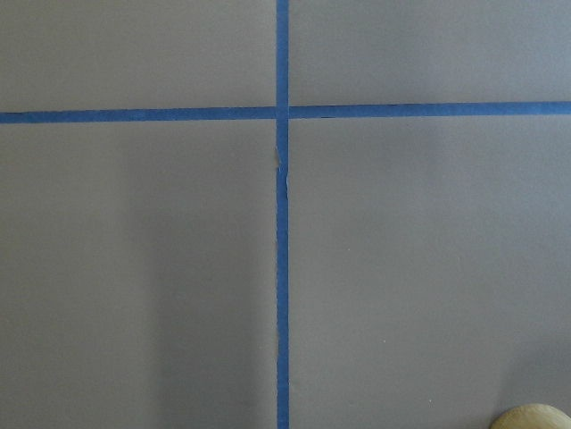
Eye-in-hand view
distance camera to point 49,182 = 14.0 in.
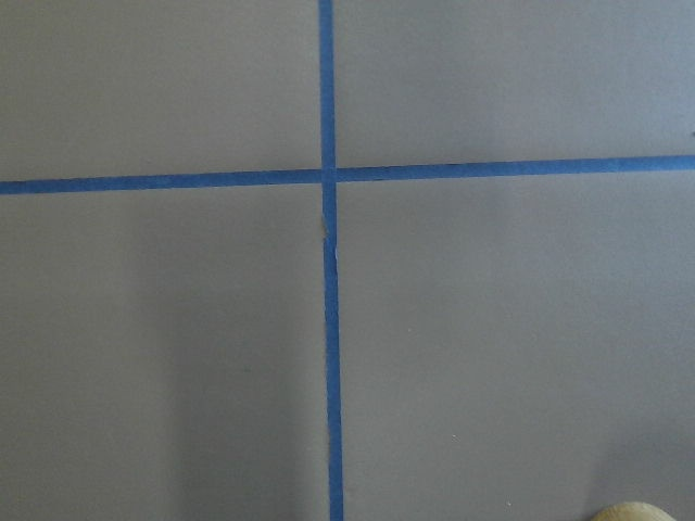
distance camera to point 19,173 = 14.4 in.
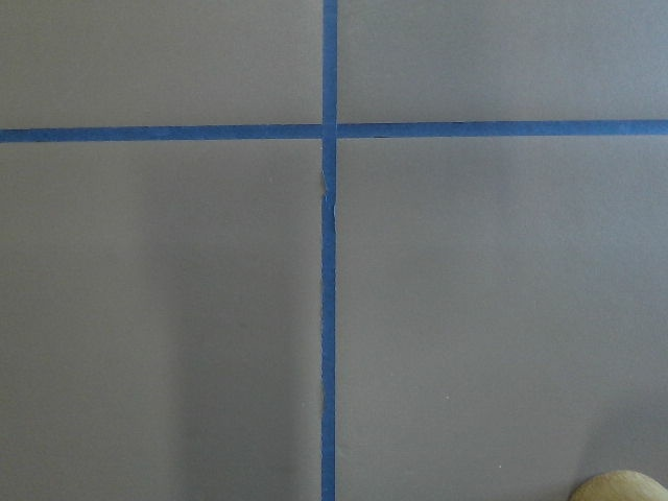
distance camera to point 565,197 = 13.2 in.
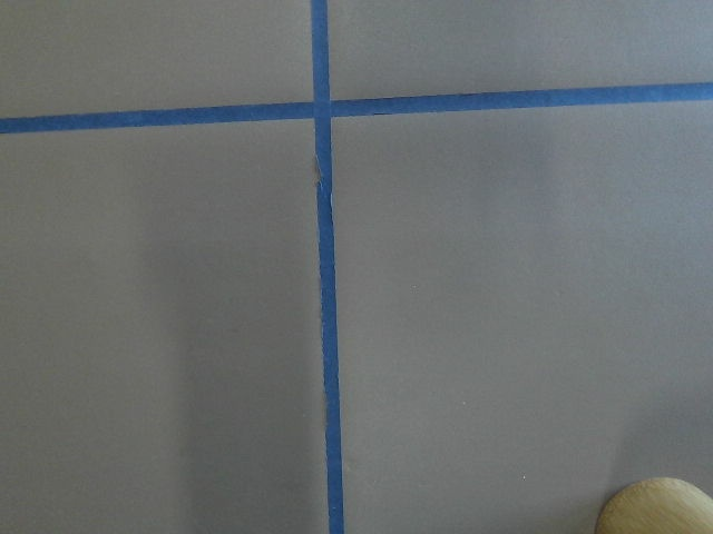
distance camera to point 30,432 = 13.8 in.
